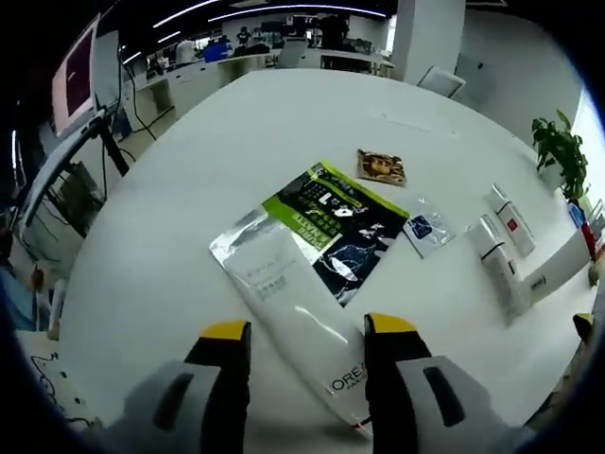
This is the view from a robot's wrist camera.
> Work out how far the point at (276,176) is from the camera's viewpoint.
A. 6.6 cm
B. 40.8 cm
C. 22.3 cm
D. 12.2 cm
C
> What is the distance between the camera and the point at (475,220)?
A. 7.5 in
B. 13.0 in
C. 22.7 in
A
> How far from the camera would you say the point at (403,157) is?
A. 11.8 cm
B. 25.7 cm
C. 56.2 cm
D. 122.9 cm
B
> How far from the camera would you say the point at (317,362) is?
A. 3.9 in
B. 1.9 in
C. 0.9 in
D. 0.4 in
A
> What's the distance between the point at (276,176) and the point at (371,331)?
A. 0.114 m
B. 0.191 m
B
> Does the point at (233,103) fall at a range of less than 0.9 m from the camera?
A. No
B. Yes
B
